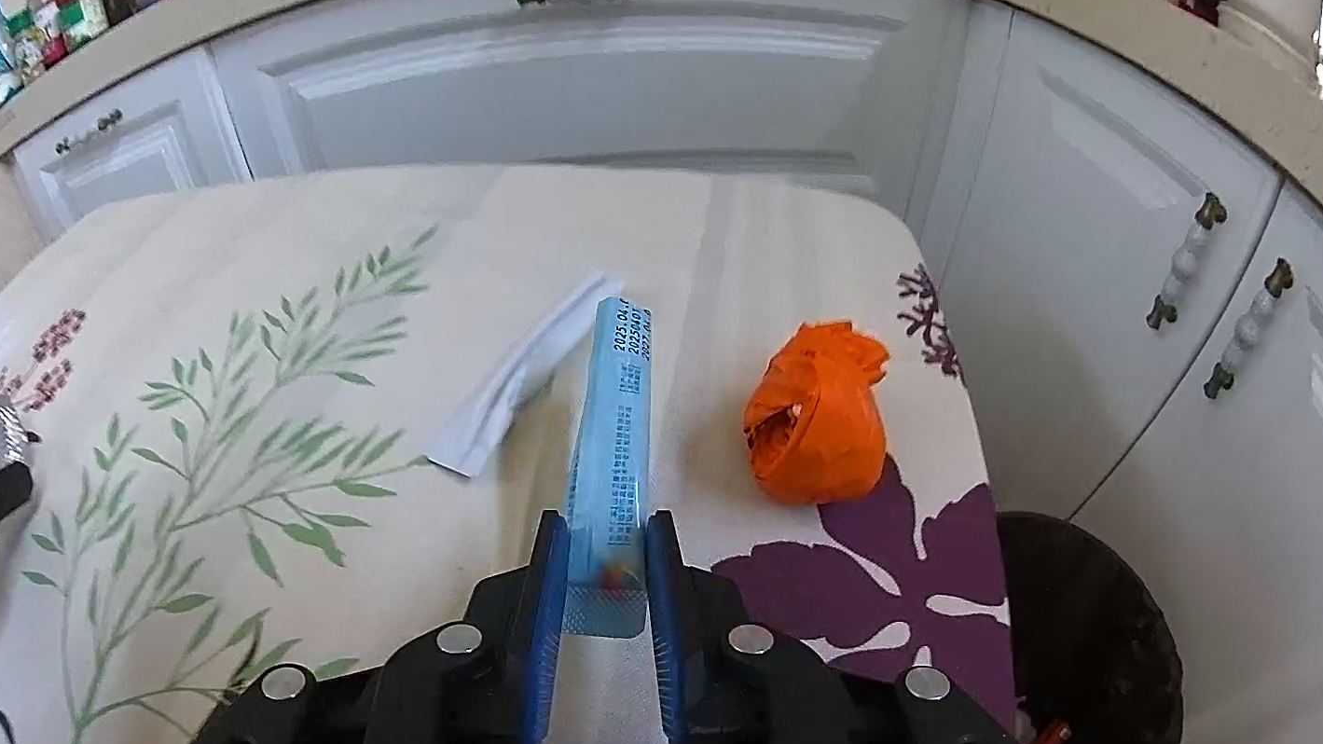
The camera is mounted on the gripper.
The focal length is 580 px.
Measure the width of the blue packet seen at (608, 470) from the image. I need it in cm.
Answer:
1.8
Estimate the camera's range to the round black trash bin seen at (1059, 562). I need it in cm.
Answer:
32.6
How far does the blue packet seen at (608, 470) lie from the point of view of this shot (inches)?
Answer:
5.0
